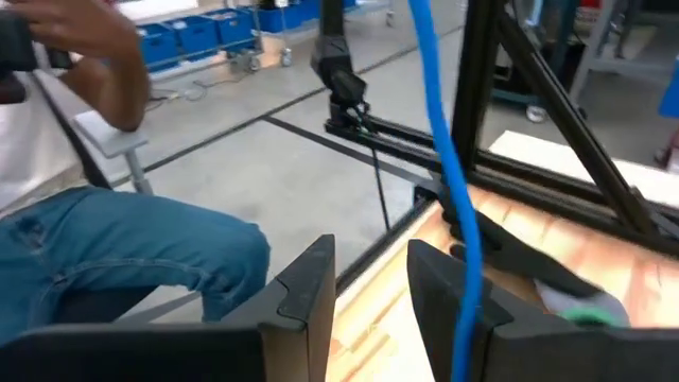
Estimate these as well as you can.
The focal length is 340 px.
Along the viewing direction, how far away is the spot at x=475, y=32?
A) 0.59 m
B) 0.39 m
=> B
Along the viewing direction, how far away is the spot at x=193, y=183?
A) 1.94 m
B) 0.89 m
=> A
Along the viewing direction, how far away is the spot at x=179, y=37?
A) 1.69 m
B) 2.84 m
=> B
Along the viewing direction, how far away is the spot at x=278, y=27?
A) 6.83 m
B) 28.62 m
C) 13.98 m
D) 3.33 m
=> D
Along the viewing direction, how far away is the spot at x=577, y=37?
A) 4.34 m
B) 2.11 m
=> B
